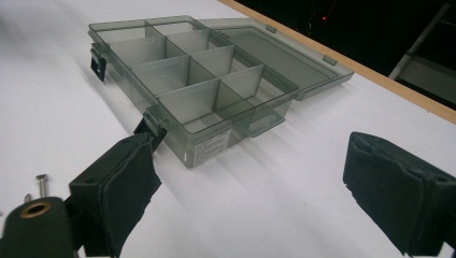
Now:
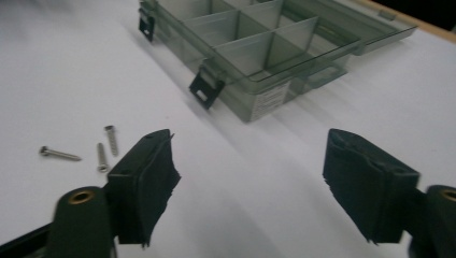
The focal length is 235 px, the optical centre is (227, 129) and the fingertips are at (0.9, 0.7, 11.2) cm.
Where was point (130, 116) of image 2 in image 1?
[68, 163]
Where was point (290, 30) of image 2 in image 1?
[236, 77]
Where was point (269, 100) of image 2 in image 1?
[210, 147]
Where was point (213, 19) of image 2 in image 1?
[164, 64]
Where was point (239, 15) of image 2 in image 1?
[189, 60]
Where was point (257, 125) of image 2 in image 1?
[200, 170]
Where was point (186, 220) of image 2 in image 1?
out of view
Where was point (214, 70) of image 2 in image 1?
[157, 118]
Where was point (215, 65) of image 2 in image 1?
[158, 113]
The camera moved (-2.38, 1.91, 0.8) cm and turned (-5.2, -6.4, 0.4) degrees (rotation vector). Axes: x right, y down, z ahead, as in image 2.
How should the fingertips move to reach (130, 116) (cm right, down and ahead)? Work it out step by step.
In image 1: (68, 163)
Lens distortion: small
Without the rotation = (68, 163) rotated by (5.2, 6.4, -0.4) degrees = (105, 141)
Disparity in x = 105 - 130 = -25 px
Pixels from centre = 105 - 227 = -122 px
Depth = (focal length · move right - pixels from centre · move ahead) / disparity = (235 · (-2.38) - (-122) · 0.8) / (-25) = (-559.3 - (-97.6)) / (-25) = -461.7 / (-25) = 18.5 cm
Right of the camera = (x - centre x) · depth / focal length = (130 - 227) · 18.5 / 235 = -7.6 cm
Down from the camera = (y - centre y) · depth / focal length = (116 - 129) · 18.5 / 235 = -1.0 cm
From the fingertips = (right, down, depth) - fingertips = (-7.6, -1.0, 18.5) - (0.9, 0.7, 11.2) = (-8.5, -1.7, 7.3) cm
Is that point where the fingertips would close? no
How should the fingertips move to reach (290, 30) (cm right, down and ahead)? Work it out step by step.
In image 1: (236, 77)
Lens distortion: small
Without the rotation = (236, 77) rotated by (5.2, 6.4, -0.4) degrees = (263, 53)
Disparity in x = 263 - 290 = -27 px
Pixels from centre = 263 - 227 = 36 px
Depth = (focal length · move right - pixels from centre · move ahead) / disparity = (235 · (-2.38) - 36 · 0.8) / (-27) = (-559.3 - 28.8) / (-27) = -588.1 / (-27) = 21.8 cm
Right of the camera = (x - centre x) · depth / focal length = (290 - 227) · 21.8 / 235 = 5.8 cm
Down from the camera = (y - centre y) · depth / focal length = (30 - 129) · 21.8 / 235 = -9.2 cm
From the fingertips = (right, down, depth) - fingertips = (5.8, -9.2, 21.8) - (0.9, 0.7, 11.2) = (4.9, -9.9, 10.6) cm
Is that point where the fingertips would close? no
